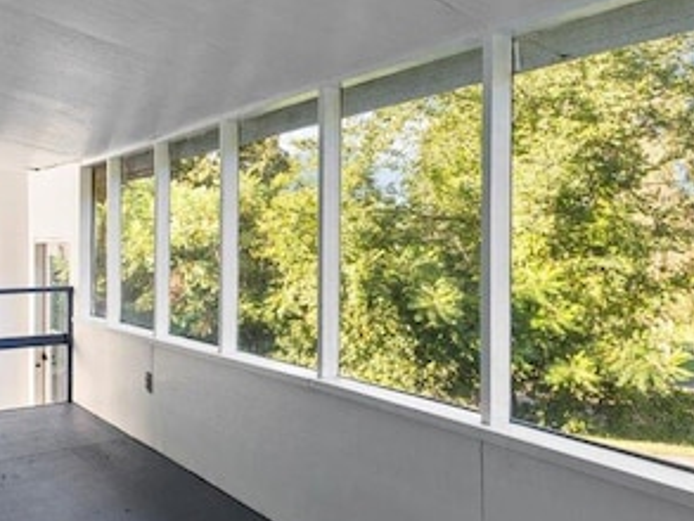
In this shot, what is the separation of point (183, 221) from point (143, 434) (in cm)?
155

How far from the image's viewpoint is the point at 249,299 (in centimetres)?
383

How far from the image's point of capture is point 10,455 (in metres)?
4.19

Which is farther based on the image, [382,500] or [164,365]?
[164,365]

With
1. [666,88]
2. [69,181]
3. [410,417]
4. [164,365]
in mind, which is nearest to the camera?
[666,88]

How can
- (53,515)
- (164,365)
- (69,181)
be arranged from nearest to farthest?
(53,515), (164,365), (69,181)

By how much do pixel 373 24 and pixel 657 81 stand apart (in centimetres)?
89

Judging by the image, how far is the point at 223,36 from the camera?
2498 millimetres

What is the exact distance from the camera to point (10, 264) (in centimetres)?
667

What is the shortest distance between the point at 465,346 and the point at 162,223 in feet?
8.96

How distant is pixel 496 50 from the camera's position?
2395 mm

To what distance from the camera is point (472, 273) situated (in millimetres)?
2587

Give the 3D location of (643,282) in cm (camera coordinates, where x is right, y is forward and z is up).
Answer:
(85, 215, -7)

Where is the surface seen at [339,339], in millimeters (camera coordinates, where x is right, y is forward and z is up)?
(-55, 3204, -374)

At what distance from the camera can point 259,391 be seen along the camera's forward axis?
3511 millimetres

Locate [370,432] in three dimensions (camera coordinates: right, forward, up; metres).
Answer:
(0.08, 2.83, -0.71)

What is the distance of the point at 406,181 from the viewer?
9.50 ft

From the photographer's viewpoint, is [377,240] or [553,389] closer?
[553,389]

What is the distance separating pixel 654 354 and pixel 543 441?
0.43 meters

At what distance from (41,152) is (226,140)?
2.44 meters

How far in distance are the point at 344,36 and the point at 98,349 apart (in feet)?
12.6

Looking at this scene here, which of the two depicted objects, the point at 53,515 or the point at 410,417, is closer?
the point at 410,417

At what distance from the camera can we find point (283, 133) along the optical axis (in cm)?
356
